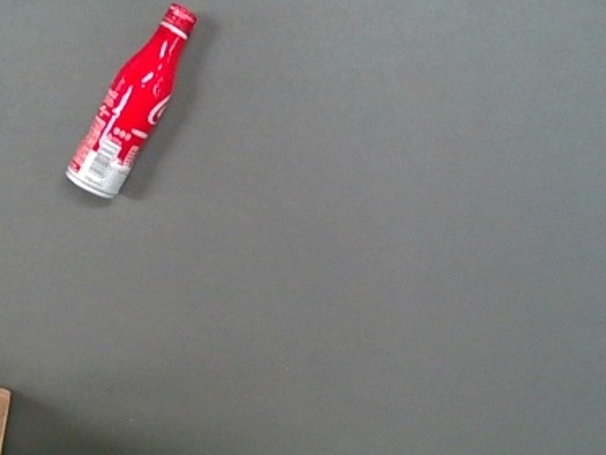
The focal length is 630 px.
required jaw opening for the bottle = 51 mm
the bottle len = 188 mm
the bottle range from camera = 567 mm
